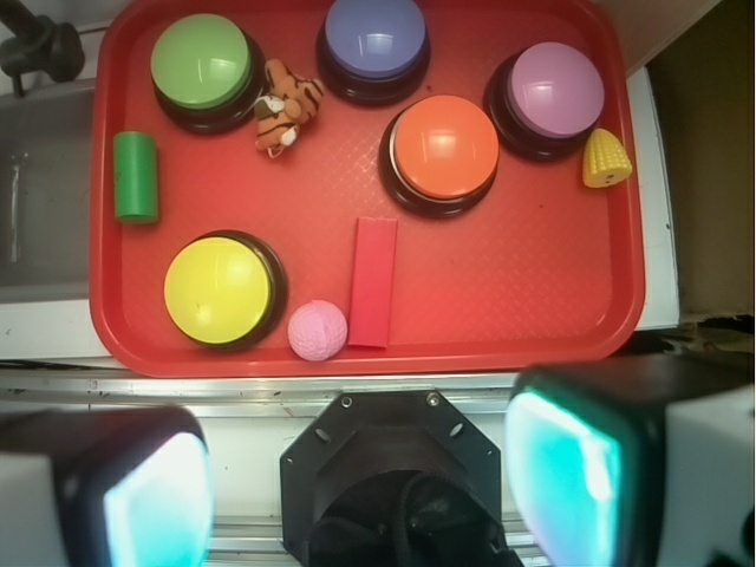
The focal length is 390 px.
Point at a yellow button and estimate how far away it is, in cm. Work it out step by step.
Position in the image: (216, 278)
Endpoints: (179, 328), (254, 253)
Apparent size = √((254 − 179)² + (328 − 253)²) = 106 px
Physical size ≈ 6.9 cm
Depth = focal length × physical size ÷ apparent size = 390 × 6.9 ÷ 106 = 25.4 cm
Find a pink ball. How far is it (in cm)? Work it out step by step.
Position in the image: (319, 321)
Endpoints: (317, 300), (317, 360)
Apparent size = 360 − 300 = 60 px
Physical size ≈ 3.9 cm
Depth = focal length × physical size ÷ apparent size = 390 × 3.9 ÷ 60 = 25.4 cm
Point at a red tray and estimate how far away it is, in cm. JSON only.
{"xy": [517, 282], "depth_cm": 28.2}
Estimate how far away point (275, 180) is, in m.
0.282
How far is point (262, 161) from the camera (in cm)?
28.2
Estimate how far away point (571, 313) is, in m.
0.282
